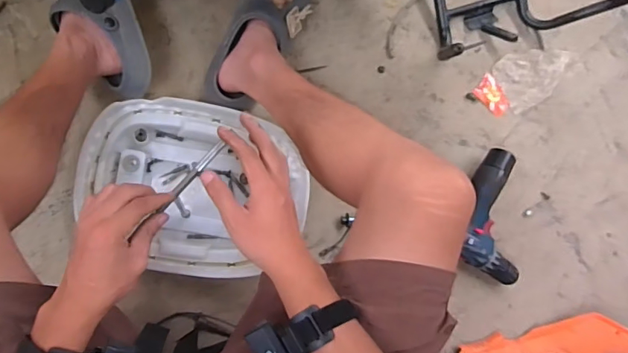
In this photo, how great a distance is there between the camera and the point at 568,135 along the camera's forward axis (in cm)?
95.7

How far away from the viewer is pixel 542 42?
0.964 m

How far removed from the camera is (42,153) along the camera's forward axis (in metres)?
0.555

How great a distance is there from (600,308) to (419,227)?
63.4cm

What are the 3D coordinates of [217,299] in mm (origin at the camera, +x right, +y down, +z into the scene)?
(-160, 202, 757)

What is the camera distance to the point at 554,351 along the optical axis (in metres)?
0.872

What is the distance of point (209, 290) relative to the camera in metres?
0.756

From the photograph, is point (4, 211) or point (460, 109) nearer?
point (4, 211)

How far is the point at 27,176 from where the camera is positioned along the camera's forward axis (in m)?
0.525

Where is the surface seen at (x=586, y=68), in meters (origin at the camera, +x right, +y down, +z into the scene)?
(0.501, -0.200, 0.980)

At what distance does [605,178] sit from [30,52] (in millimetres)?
1042

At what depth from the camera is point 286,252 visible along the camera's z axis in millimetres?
460

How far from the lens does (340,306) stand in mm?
447

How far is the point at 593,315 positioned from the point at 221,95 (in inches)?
29.72

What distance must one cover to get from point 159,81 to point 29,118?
26.1cm

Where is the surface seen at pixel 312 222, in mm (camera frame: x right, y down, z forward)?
(-8, 81, 829)

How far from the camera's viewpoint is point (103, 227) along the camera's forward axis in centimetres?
40.6

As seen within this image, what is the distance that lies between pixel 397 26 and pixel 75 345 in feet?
2.443

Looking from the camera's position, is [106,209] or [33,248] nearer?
[106,209]

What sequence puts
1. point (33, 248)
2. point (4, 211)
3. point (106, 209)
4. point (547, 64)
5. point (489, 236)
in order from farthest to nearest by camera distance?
point (547, 64)
point (489, 236)
point (33, 248)
point (4, 211)
point (106, 209)

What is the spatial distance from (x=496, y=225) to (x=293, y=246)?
548 millimetres

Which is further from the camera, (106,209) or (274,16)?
(274,16)

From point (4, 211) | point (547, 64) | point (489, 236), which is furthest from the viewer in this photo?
point (547, 64)
